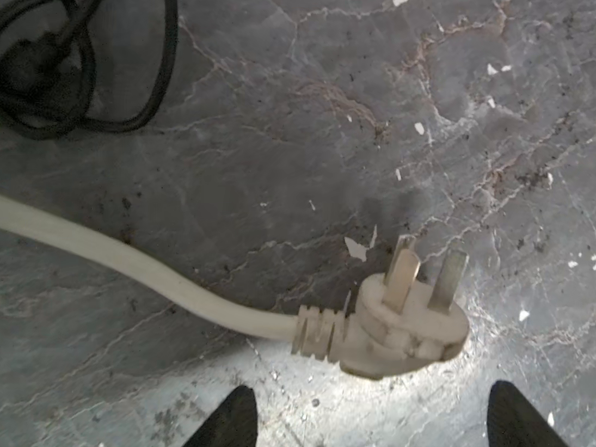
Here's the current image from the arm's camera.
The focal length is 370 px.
camera-to-spot at 184,396 distance	12.4 centimetres
point-to-point distance the spot at 159,147–the spot at 380,81	6.7 centimetres
depth to the spot at 548,196	11.8 centimetres
camera range to the spot at 179,43	10.8 centimetres
the spot at 159,147 camera distance	11.2 centimetres
depth to the spot at 380,81	11.0 centimetres
